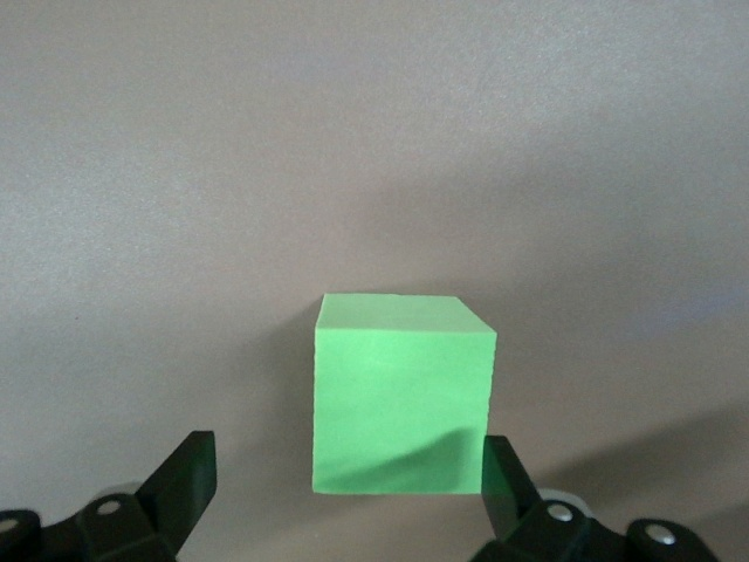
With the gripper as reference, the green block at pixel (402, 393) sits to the right.
